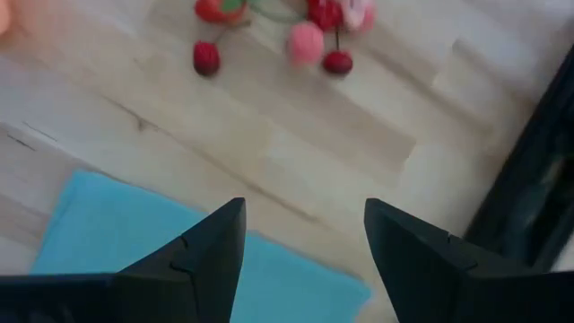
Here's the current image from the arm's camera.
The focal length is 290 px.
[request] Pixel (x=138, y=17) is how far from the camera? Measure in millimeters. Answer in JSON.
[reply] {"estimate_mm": 194}
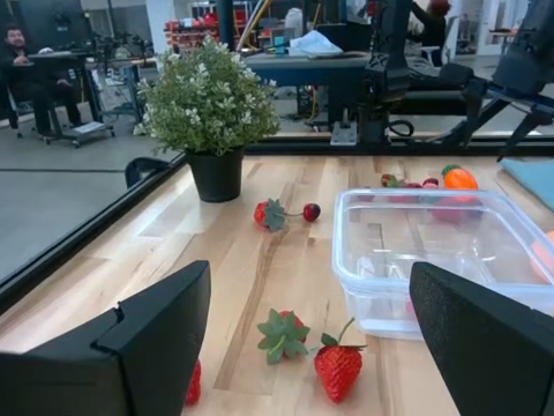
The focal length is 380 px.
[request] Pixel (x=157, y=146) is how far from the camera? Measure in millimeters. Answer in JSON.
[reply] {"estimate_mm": 514}
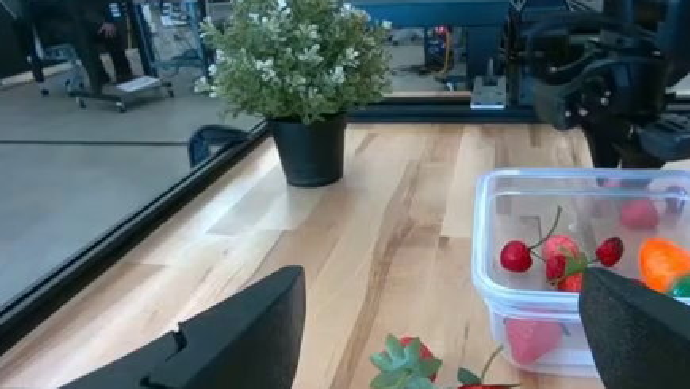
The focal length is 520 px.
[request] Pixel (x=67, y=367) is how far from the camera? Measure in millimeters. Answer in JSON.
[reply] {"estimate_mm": 348}
